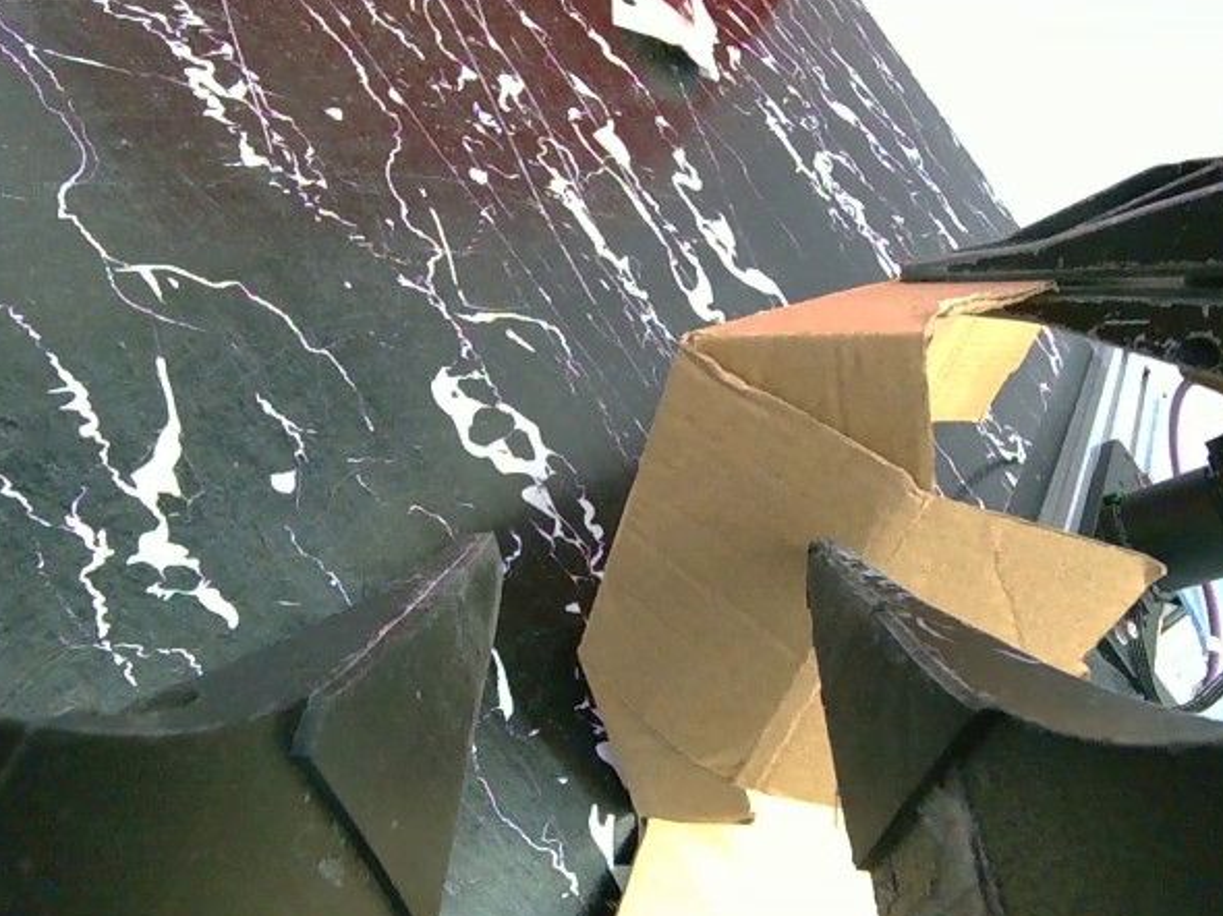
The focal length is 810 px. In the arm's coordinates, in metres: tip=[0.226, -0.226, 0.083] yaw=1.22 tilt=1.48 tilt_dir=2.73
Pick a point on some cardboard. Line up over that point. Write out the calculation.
Cardboard: pixel (790, 436)
Where the gripper would land: (461, 668)
Error right in the picture ≈ 0.011 m
Error up in the picture ≈ 0.019 m
Picture right, in the arm's axes = (cos(yaw), sin(yaw)) = (cos(1.22), sin(1.22)) = (0.344, 0.939)
Picture up, in the arm's axes = (-sin(yaw), cos(yaw)) = (-0.939, 0.344)
Move = error right × picture right + error up × picture up = 0.011 × (0.344, 0.939) + 0.019 × (-0.939, 0.344) = (-0.014, 0.017) m
Goal = tip + move = (0.226, -0.226) + (-0.014, 0.017) = (0.212, -0.209) m
Length of the move = √((-0.014)² + 0.017²) = 0.022 m
Lined up before the move (within 0.02 m)? 0.022 ≥ 0.02, so no
